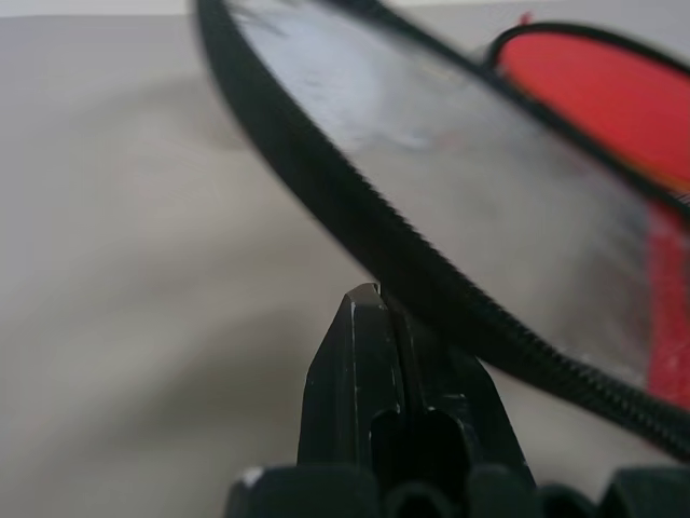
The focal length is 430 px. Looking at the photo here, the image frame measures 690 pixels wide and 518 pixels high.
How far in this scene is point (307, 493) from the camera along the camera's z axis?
1.96 inches

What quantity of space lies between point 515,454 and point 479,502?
0.011 m

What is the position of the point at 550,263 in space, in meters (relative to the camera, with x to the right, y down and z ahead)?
(0.067, 0.001, 0.137)

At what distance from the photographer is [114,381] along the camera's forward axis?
0.110m

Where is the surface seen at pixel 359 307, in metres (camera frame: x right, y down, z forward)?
(0.003, 0.008, 0.079)

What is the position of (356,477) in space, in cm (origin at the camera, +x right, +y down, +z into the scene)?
(0.1, 2.6, 5.2)

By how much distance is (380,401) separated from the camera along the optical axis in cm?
6.0

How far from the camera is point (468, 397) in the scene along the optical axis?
0.209 feet

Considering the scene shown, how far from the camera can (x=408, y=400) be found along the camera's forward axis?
0.062 meters

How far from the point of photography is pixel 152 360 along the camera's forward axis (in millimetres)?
114

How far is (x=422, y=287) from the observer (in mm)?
75

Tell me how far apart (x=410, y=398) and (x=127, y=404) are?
0.080 metres

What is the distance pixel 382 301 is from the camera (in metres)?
0.082

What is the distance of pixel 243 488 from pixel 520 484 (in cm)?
3.4

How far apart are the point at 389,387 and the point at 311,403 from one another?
0.044 ft

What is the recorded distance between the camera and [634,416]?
8.0cm

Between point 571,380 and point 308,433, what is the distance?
1.92 inches

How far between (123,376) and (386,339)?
0.258ft
